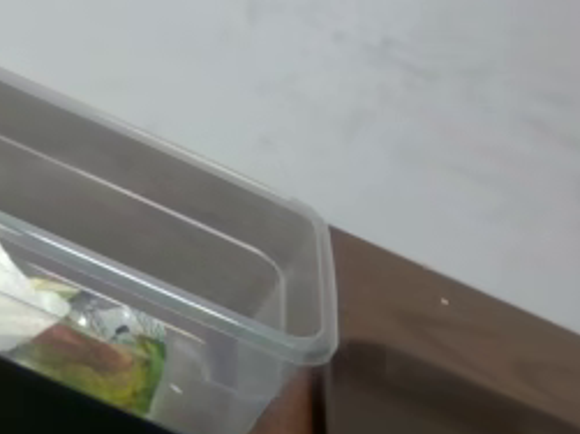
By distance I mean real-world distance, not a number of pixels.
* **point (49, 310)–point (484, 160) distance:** 16 inches
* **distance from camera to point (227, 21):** 23 inches
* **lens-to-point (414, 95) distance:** 24 inches
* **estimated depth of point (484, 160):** 25 inches
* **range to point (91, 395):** 11 inches
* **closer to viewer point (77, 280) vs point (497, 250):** point (77, 280)
